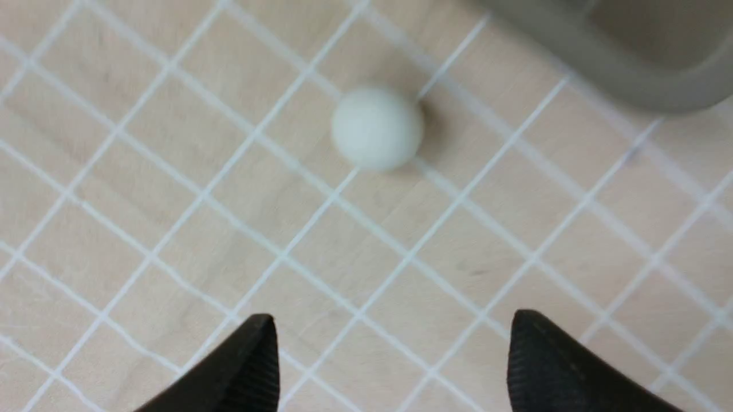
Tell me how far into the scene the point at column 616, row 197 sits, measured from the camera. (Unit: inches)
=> 10.0 inches
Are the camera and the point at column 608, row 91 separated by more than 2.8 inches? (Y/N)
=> Y
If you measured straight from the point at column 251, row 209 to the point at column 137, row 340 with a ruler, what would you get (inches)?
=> 3.4 inches
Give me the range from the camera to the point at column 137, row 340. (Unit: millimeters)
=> 254 millimeters
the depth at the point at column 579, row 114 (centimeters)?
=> 24.8 centimeters
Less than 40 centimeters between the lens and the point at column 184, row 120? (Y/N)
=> Y
